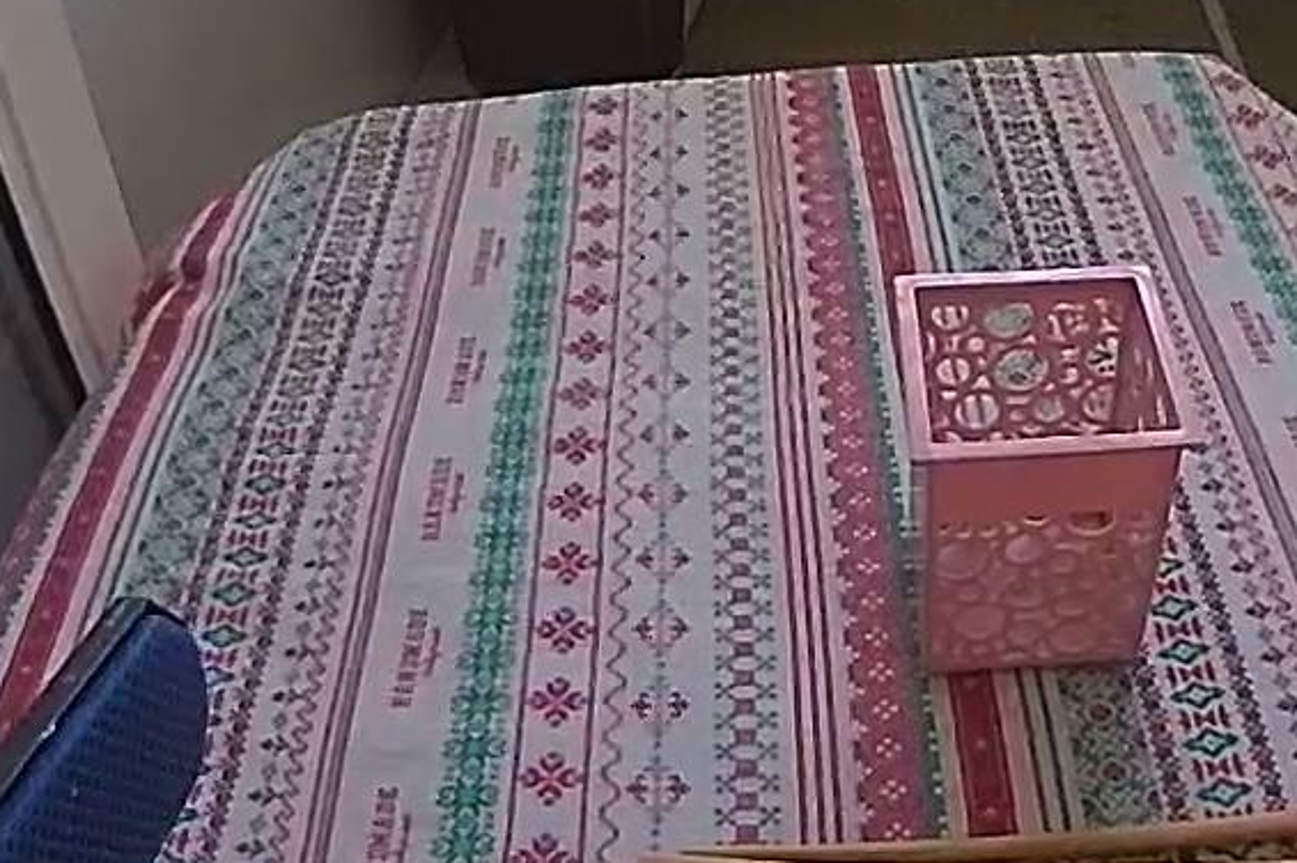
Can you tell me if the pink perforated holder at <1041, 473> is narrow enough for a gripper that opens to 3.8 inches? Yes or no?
Yes.
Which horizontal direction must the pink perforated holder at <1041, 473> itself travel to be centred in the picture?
Left.
